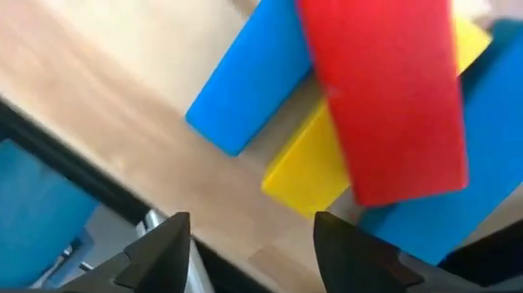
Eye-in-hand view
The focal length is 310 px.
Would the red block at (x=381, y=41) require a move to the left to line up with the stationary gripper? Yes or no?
Yes.

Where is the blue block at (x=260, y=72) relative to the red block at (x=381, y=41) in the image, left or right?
Left.

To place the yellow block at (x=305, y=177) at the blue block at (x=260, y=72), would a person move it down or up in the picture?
Up.

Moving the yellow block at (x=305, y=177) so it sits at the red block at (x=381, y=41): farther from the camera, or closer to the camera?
Closer.

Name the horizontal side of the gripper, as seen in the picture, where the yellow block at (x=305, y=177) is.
Right.

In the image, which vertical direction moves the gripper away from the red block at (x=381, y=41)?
Down.

